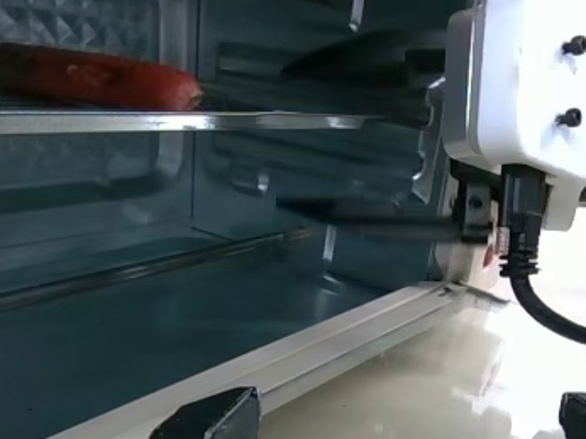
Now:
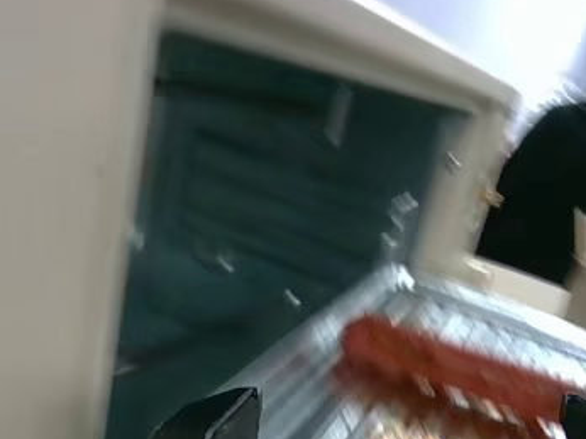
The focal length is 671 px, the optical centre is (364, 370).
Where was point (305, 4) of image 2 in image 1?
out of view
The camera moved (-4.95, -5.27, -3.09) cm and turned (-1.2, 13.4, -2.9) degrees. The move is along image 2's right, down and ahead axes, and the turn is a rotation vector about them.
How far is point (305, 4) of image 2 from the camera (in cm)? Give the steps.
Match in image 1: out of view, so can't triangulate
Depth ≈ 13.0 cm
